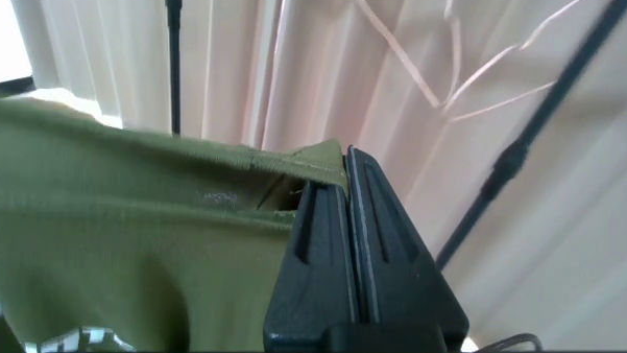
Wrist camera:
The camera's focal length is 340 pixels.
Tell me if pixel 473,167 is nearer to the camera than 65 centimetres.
No.
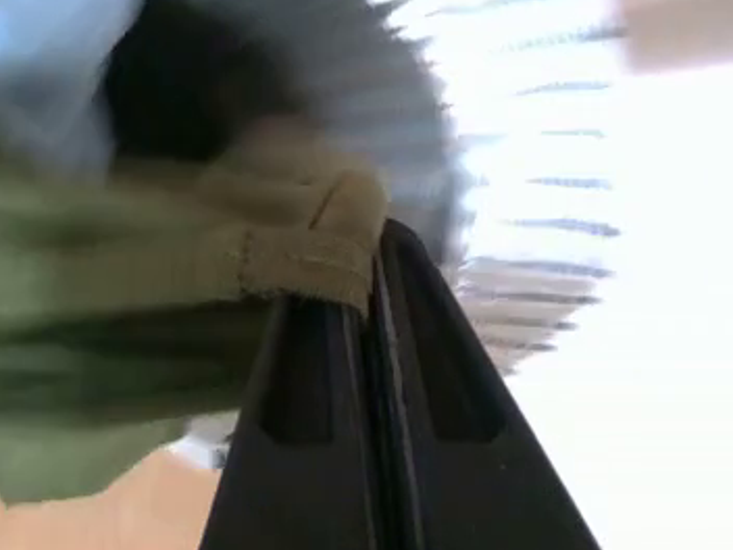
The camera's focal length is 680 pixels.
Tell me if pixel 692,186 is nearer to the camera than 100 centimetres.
Yes.
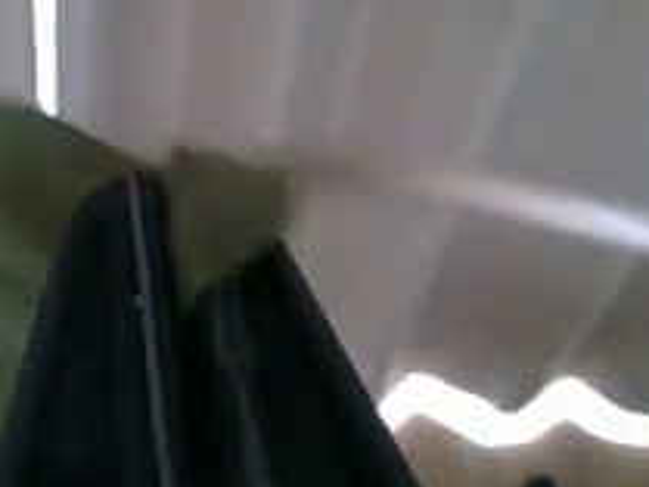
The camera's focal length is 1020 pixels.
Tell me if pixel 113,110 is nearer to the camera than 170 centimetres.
Yes.
